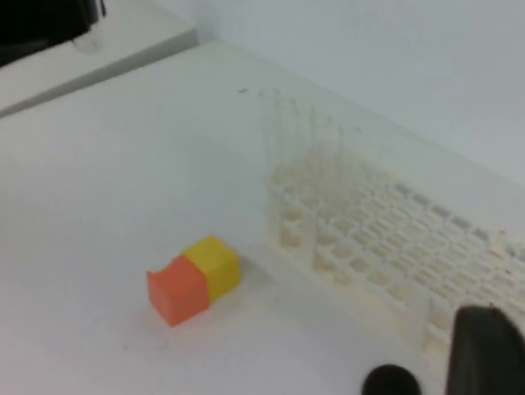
- Teleop here, how wide is the yellow-and-orange block seen at column 204, row 272 so I can set the jaws? A rough figure will do.
- 5 centimetres
- What size is the yellow-and-orange block seen at column 204, row 272 along its longest edge? A rough figure will do.
- 8 centimetres
- What is the distance between the camera and the yellow-and-orange block seen at column 204, row 272? A rough figure will do.
- 56 centimetres
